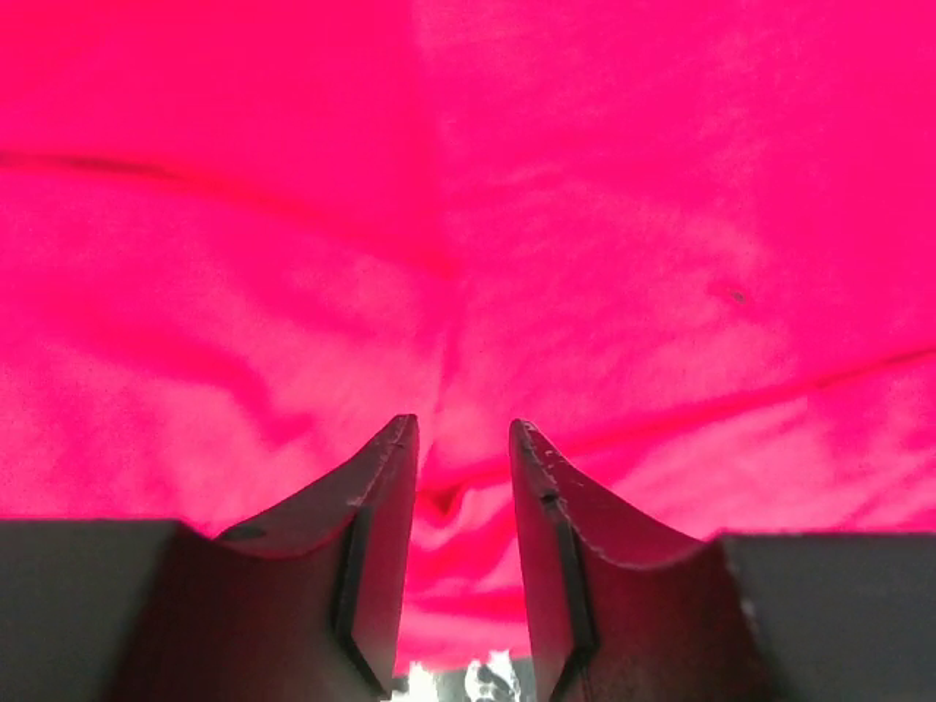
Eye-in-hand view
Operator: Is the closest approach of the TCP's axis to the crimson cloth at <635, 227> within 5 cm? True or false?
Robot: False
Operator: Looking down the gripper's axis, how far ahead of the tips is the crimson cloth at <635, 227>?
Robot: 3.6 in forward.
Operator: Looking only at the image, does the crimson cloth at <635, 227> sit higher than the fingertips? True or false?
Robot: True.
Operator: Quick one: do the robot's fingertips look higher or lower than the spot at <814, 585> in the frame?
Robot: Higher.
